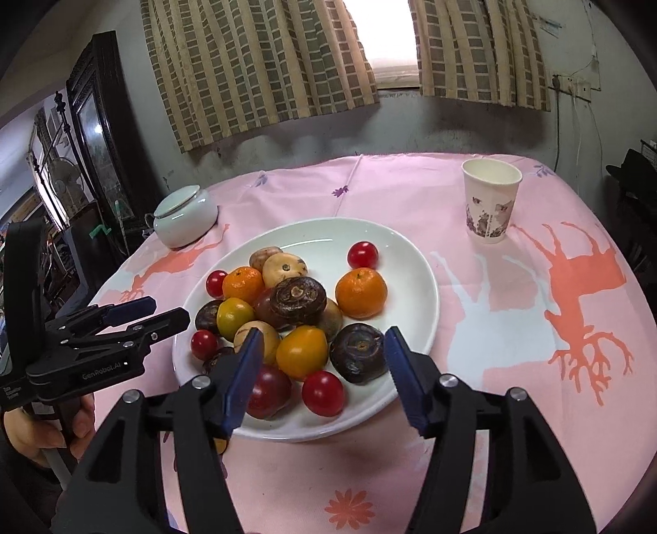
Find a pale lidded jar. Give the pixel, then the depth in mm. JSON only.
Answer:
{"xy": [185, 216], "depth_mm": 399}

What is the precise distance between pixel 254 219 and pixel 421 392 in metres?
0.393

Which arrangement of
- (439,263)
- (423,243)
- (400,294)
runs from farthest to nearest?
(423,243) → (439,263) → (400,294)

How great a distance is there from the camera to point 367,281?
0.676 ft

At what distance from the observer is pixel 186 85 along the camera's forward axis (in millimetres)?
715

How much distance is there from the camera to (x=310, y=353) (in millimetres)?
168

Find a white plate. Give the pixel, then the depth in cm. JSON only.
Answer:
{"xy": [411, 255], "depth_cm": 23.3}

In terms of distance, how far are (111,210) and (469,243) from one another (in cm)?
186.8

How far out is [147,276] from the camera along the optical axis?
0.381m

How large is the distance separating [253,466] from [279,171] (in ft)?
1.839

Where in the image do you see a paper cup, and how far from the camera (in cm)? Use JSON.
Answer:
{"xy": [491, 201], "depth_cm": 21.2}

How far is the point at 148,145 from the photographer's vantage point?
1.076 m

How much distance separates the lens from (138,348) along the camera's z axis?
119mm

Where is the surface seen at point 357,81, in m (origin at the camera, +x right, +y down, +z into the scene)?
(0.107, -0.620, 0.670)

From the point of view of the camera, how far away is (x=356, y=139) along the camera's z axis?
873 millimetres

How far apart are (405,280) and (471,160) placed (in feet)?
0.546

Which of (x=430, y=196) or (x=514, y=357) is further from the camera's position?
(x=430, y=196)

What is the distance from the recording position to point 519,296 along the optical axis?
185 millimetres

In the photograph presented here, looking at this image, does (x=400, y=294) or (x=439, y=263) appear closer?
(x=400, y=294)

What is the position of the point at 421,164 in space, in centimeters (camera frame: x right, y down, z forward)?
(18.1, -19.4, 42.2)
